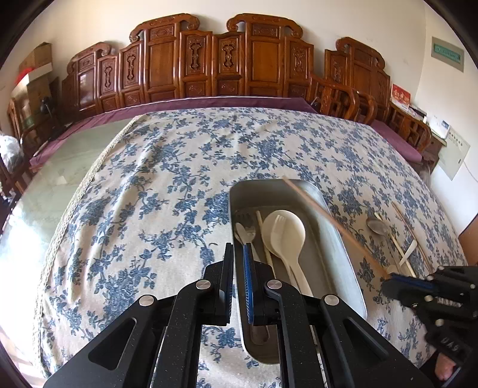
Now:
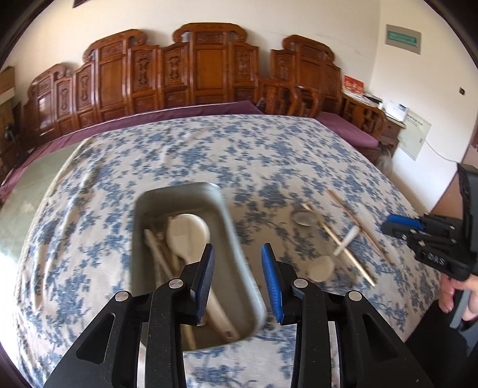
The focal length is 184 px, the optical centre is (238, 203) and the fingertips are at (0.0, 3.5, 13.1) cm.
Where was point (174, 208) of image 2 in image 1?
[261, 202]
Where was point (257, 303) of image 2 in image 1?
[360, 305]
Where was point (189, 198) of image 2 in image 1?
[281, 193]
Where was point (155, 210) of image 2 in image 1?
[241, 202]
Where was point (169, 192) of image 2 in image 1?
[263, 185]
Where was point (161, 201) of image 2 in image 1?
[251, 193]
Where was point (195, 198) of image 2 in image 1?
[288, 194]
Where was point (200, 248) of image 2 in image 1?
[295, 247]
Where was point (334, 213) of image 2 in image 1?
[398, 225]
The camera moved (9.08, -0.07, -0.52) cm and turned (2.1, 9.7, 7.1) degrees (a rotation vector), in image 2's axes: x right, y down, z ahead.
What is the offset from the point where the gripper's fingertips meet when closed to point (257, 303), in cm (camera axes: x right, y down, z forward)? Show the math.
Same point in image 1: (360, 305)
Lens distortion: too large to triangulate
Estimated depth ≈ 15.3 cm
Right of the camera ≈ 1.8 cm
Down from the camera ≈ 9.4 cm
Offset = (right, down, depth) - fingertips = (1.8, 9.4, 15.3) - (0.0, 3.5, 13.1) = (1.8, 5.9, 2.2) cm
Between the fingers? no
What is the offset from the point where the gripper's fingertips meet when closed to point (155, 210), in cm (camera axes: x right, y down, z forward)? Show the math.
Same point in image 1: (241, 202)
Lens distortion: too large to triangulate
Estimated depth ≈ 25.7 cm
Right of the camera ≈ -12.5 cm
Down from the camera ≈ 1.1 cm
Offset = (right, down, depth) - fingertips = (-12.5, 1.1, 25.7) - (0.0, 3.5, 13.1) = (-12.5, -2.4, 12.6) cm
Between the fingers? no
